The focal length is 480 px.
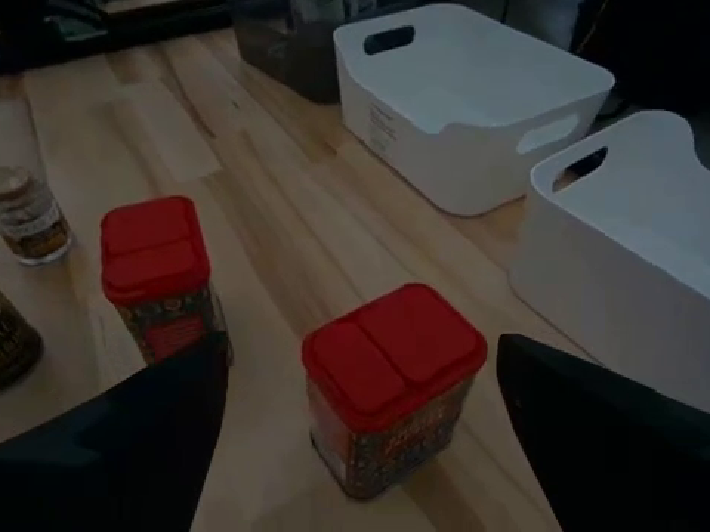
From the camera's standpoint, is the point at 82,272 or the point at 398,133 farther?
the point at 398,133

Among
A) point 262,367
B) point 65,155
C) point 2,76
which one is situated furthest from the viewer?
point 2,76

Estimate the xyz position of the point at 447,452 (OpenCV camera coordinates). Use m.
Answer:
(0.045, 0.092, 0.240)

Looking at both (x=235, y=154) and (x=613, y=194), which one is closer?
(x=613, y=194)

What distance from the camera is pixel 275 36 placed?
18.90 inches

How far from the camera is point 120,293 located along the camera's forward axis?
0.202 metres

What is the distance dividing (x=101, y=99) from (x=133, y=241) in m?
0.351

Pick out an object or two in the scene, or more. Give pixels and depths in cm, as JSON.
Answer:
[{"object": "red-capped jar", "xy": [394, 387], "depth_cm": 17.3}]

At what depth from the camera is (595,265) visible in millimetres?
246

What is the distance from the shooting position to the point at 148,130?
0.444m

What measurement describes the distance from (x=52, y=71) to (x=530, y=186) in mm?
549

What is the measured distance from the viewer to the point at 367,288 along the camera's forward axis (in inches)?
12.31

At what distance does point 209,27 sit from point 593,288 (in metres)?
0.582

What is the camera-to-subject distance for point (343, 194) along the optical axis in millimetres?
381

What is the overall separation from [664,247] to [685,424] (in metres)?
0.326

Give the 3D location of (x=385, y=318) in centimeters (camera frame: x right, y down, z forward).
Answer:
(1.2, 2.1, 19.5)

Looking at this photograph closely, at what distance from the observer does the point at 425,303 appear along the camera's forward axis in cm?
20.0

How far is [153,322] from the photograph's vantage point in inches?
8.59
